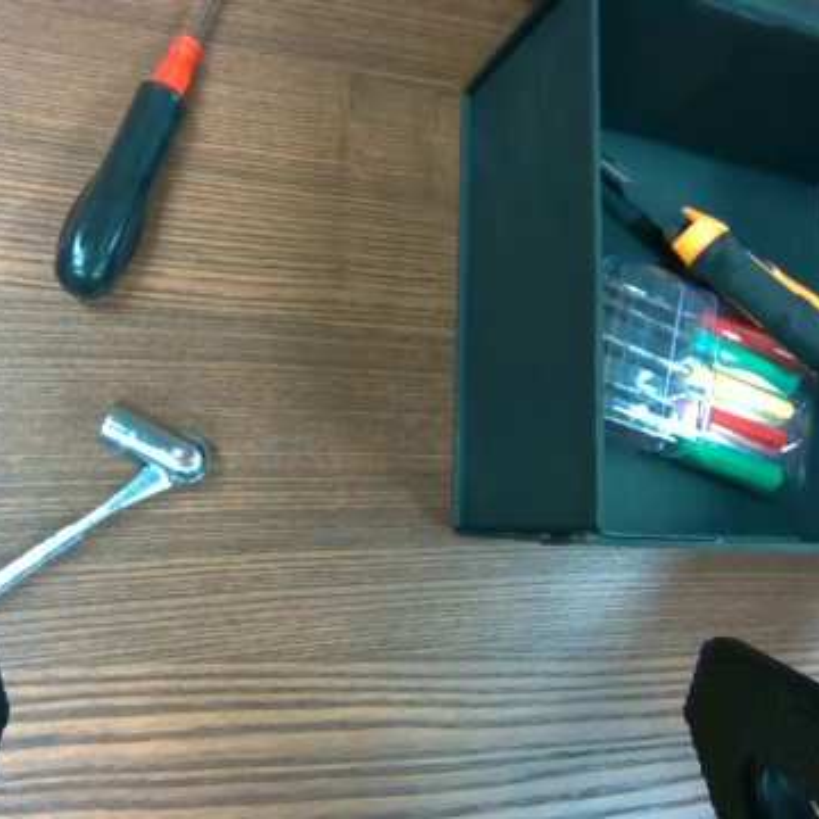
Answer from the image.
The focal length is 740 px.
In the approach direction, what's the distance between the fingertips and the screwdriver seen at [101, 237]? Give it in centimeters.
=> 15.6
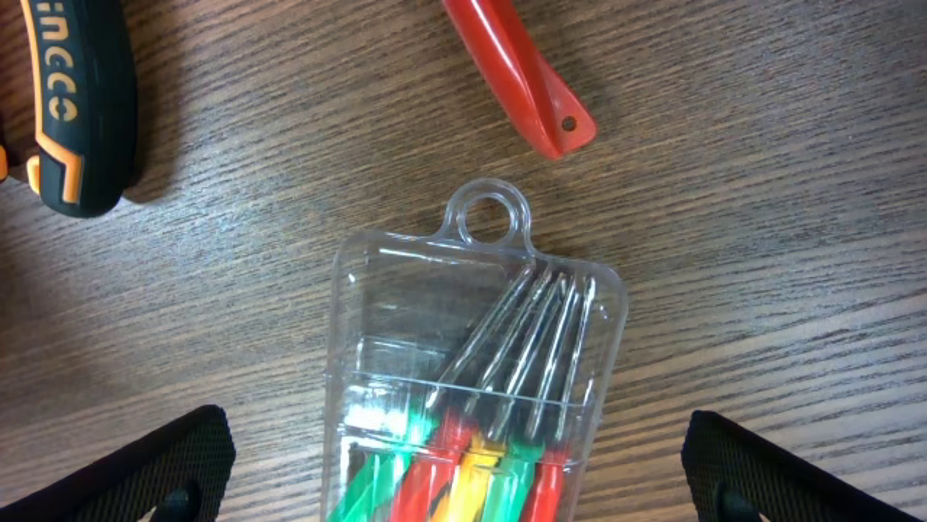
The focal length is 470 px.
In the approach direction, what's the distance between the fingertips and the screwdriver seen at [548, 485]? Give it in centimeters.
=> 2.3
